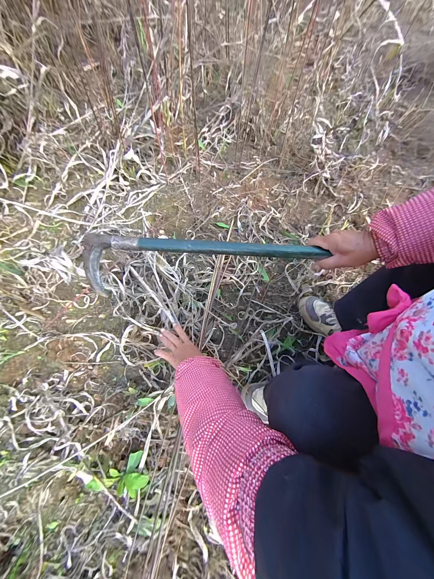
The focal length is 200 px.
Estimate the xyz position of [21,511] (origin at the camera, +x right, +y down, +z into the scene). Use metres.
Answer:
(-0.488, 0.555, 0.492)

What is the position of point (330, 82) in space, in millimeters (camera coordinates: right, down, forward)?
(580, -1062, 1008)

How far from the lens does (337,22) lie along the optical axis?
2.020 ft

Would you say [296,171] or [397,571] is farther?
[296,171]

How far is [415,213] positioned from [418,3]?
2341 mm

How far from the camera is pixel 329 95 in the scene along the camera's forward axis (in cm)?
100.5

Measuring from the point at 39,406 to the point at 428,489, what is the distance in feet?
2.65

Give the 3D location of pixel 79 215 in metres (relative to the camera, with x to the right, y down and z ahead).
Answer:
(-0.553, -0.296, 0.791)

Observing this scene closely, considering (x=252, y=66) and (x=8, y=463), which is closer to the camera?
(x=8, y=463)

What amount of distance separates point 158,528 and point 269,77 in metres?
1.44

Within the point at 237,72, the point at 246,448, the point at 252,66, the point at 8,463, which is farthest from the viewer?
the point at 237,72

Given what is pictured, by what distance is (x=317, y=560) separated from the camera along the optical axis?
0.12 m

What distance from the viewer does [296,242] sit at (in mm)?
743

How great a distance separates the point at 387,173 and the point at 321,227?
46.6 centimetres

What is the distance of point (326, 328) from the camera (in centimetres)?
58.2

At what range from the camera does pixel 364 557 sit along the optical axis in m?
0.10

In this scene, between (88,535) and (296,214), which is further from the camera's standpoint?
(296,214)

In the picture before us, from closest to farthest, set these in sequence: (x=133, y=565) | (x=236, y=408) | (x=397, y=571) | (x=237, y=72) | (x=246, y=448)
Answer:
(x=397, y=571) → (x=246, y=448) → (x=236, y=408) → (x=133, y=565) → (x=237, y=72)

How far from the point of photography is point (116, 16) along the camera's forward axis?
113.5cm

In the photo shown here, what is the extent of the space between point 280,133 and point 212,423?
1151mm

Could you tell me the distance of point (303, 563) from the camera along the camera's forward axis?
0.13 metres

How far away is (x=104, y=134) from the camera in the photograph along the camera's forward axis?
2.681 feet

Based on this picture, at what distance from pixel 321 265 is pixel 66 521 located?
0.85m
